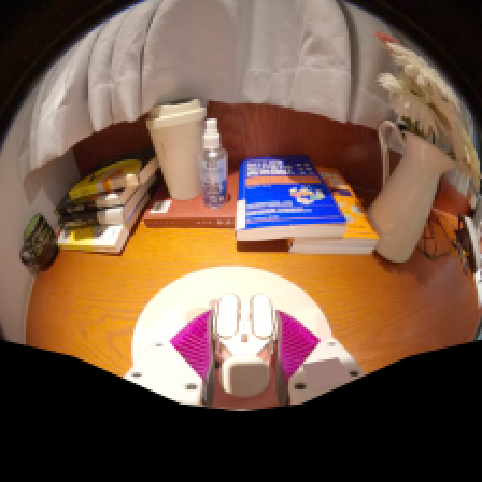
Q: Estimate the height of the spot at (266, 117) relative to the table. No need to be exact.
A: ~14 cm.
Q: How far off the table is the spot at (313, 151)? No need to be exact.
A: ~8 cm.
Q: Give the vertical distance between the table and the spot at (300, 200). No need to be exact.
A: ~6 cm.
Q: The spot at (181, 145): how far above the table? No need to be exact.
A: ~12 cm.
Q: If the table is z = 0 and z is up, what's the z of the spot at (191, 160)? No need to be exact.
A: ~10 cm.
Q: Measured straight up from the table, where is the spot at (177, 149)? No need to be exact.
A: ~12 cm.
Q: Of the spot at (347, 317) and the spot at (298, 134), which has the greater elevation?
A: The spot at (298, 134).
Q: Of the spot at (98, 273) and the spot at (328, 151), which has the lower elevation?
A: The spot at (98, 273).
